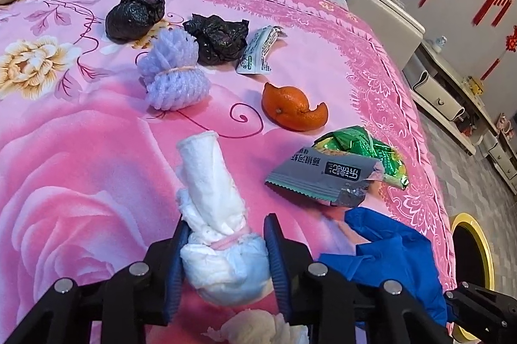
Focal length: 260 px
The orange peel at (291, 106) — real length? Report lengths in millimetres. Best guess, 71 millimetres.
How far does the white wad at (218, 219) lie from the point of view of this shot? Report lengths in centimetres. 10.4 centimetres.
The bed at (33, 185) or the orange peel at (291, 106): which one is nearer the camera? Pretty sure it's the bed.
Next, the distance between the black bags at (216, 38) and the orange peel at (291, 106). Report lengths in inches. About 4.3 inches, straight-line.
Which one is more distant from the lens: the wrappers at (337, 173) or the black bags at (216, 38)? The more distant is the black bags.
